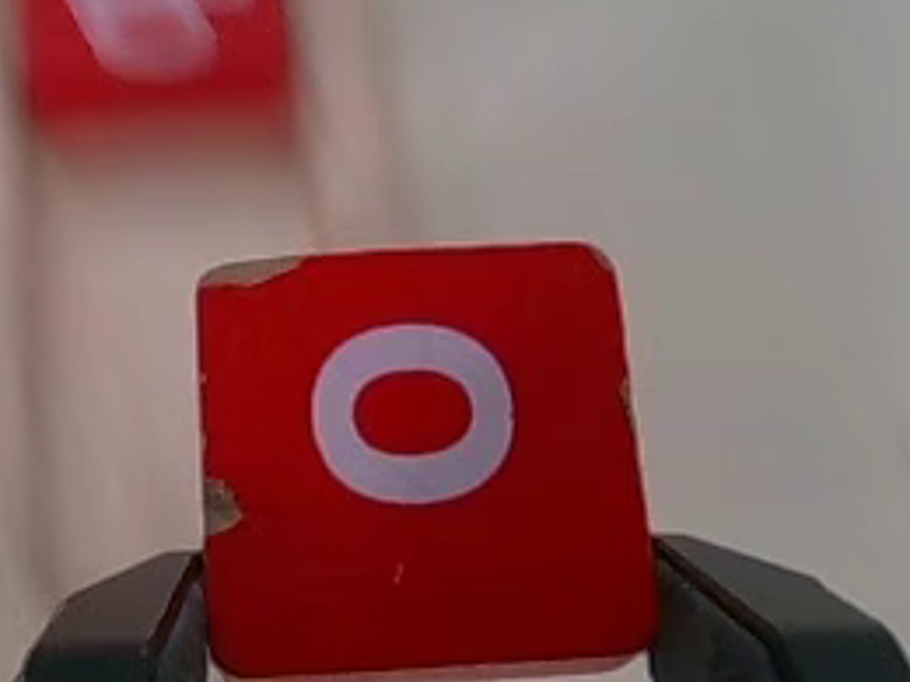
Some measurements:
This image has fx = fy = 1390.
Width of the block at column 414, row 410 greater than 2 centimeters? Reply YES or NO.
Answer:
YES
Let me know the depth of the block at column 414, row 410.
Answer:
10.2 centimeters
